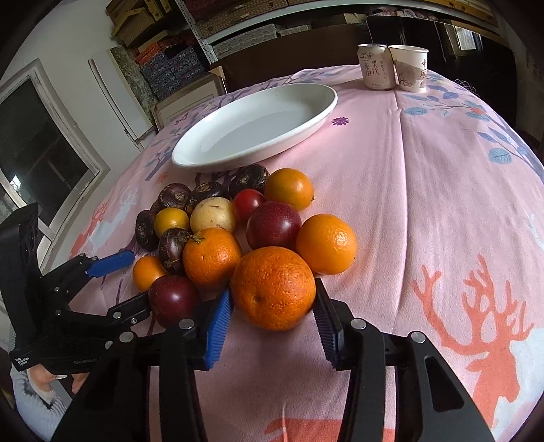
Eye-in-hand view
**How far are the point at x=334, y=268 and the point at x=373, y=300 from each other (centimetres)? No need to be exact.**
It comes to 3 centimetres.

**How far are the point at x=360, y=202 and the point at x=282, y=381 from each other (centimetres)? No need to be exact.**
It comes to 14 centimetres.

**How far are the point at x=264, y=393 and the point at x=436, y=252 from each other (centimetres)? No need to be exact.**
It comes to 14 centimetres.

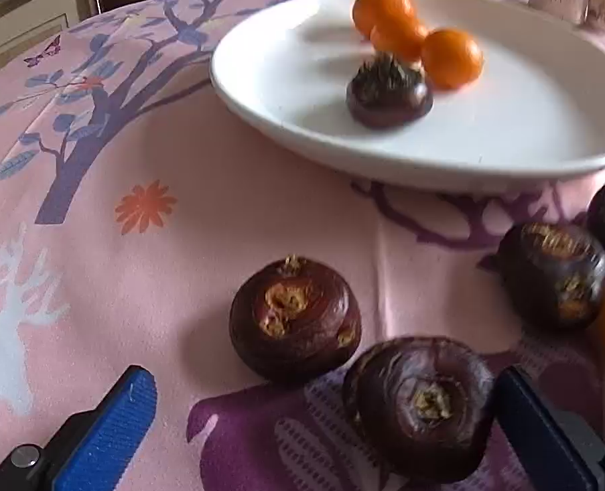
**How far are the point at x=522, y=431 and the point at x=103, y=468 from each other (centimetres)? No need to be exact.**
It comes to 10 centimetres.

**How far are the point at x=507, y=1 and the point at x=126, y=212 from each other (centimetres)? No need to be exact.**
It comes to 44 centimetres.

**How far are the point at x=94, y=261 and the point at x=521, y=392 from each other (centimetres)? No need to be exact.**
It comes to 17 centimetres.

